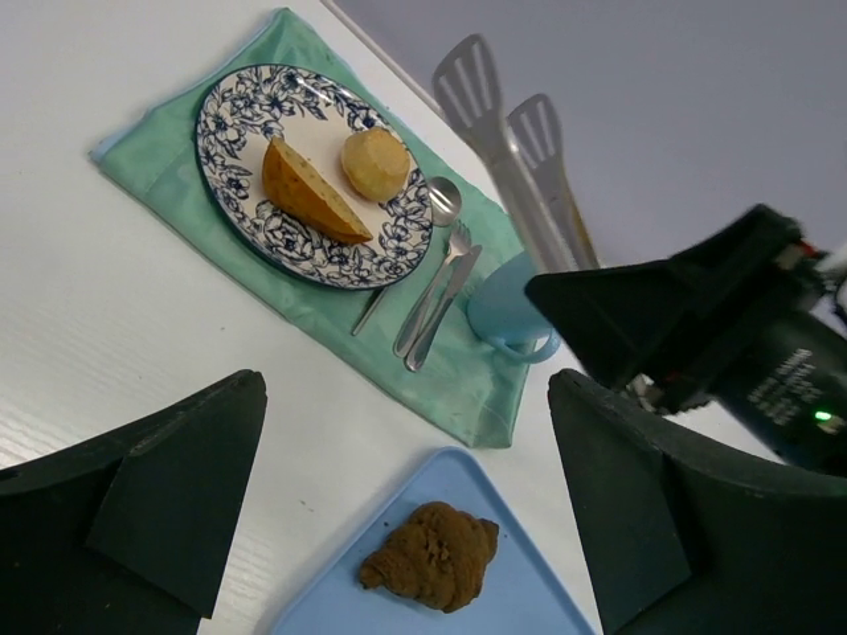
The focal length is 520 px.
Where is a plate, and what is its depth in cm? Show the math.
Location: (262, 102)
Edges: (217, 83), (408, 273)
Apparent span = √((408 - 217)² + (273 - 83)²) = 269 px
Physical span ≈ 21.1 cm
Distance from the camera = focal length · physical span / apparent span = 520 · 21.1 / 269 = 40.8 cm
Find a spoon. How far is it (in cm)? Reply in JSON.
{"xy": [445, 197], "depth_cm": 52.3}
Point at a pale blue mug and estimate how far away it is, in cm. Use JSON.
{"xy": [504, 318], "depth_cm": 47.0}
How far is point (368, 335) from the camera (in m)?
0.42
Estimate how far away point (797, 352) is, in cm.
20.3
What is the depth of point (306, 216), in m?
0.40
